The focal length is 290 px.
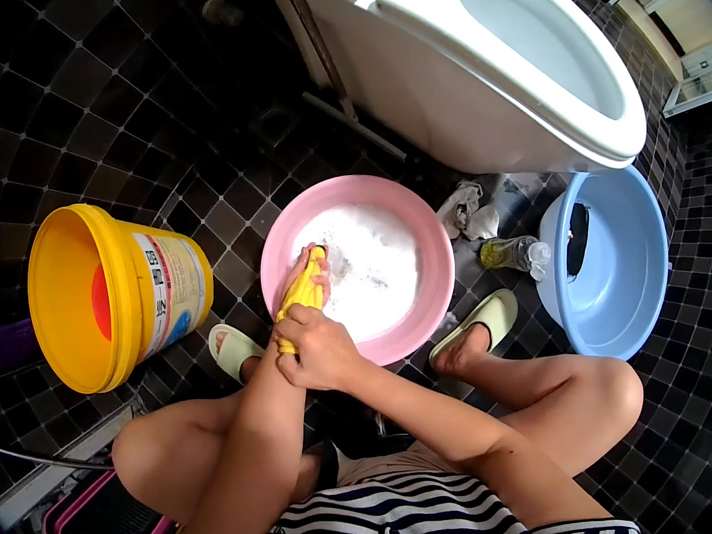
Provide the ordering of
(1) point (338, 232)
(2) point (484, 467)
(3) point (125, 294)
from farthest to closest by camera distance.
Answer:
(1) point (338, 232), (3) point (125, 294), (2) point (484, 467)

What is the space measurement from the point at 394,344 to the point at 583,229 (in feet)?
2.171

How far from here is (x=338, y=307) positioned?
61.5cm

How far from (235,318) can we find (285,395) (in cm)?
55.4

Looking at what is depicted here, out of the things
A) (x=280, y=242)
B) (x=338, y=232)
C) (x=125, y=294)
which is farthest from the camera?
(x=338, y=232)

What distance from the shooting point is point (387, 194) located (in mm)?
526

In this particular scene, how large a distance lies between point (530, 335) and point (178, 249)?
873 mm

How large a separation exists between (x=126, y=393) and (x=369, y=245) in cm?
83.3

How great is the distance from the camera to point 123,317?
0.295 metres

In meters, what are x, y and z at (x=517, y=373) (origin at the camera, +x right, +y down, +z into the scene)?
(0.256, 0.170, 0.387)

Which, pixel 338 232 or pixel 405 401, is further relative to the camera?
pixel 338 232

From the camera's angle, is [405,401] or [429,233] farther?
[429,233]

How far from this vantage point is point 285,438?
28.4 centimetres

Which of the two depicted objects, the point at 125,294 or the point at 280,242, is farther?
the point at 280,242

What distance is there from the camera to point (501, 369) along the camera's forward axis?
0.429 meters

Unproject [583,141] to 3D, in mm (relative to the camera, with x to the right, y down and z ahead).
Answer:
(280, -156, 249)

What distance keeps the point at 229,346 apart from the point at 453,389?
1.805 ft

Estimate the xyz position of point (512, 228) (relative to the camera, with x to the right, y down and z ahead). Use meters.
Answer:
(0.401, -0.099, 0.662)

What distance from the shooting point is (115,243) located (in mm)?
301

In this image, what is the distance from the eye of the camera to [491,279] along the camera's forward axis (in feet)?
2.157

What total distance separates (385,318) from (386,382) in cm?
30.3

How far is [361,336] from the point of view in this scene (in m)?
0.621

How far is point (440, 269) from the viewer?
55.0cm
